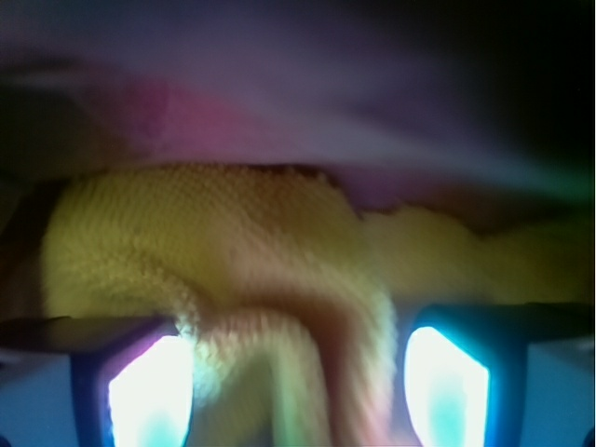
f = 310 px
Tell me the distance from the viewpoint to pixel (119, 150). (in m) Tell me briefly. Close to 0.079 m.
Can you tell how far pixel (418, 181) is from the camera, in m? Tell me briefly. That's 0.082 m.
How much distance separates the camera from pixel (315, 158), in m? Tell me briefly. Roughly 0.083 m from the viewpoint.
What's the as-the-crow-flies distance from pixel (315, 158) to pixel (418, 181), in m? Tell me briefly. Somewhere around 0.029 m.
